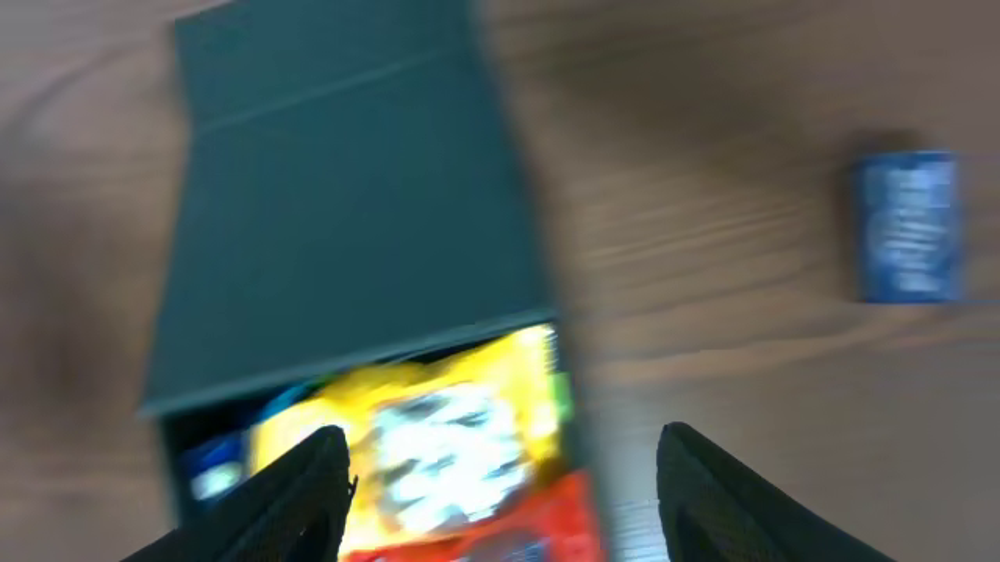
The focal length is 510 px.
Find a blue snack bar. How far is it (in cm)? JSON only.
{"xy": [911, 259], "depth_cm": 25.2}
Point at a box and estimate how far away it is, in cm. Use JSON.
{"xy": [355, 259], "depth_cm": 24.7}
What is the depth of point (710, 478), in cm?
7.1
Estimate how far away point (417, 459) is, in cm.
23.8
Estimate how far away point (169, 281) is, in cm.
26.3
